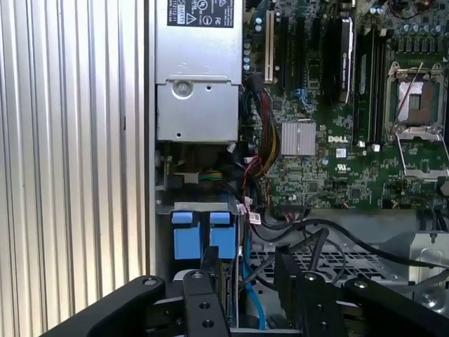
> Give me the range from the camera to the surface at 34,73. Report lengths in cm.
Approximately 35.6 cm
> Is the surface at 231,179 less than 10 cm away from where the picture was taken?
Nope
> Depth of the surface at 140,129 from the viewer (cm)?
Approximately 36.9 cm
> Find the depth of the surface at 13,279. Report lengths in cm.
Approximately 36.9 cm
